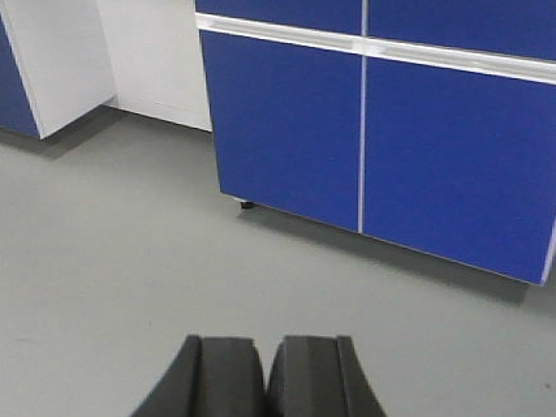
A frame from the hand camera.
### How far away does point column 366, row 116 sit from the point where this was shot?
Close to 1.25 m.

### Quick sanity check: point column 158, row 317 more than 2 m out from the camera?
No.

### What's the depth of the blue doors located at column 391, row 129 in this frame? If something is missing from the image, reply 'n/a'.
1.23 m from the camera.

